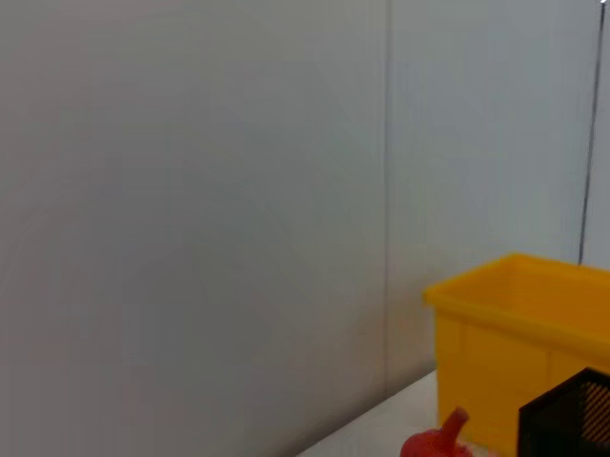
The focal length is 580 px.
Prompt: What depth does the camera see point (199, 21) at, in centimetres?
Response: 33.6 cm

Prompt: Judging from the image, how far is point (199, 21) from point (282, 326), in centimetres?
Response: 21.6 cm

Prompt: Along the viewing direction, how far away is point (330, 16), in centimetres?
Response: 40.8 cm

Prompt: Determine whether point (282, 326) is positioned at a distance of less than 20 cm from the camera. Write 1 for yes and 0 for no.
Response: 0

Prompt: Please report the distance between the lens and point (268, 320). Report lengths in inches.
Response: 16.4 in

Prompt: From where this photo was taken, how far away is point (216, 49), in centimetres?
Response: 34.7 cm

